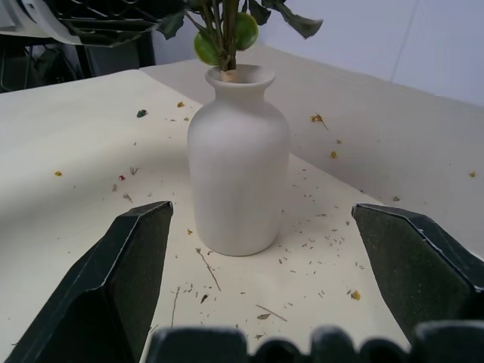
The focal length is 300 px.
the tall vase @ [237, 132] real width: 2.8 in
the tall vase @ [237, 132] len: 5.7 in
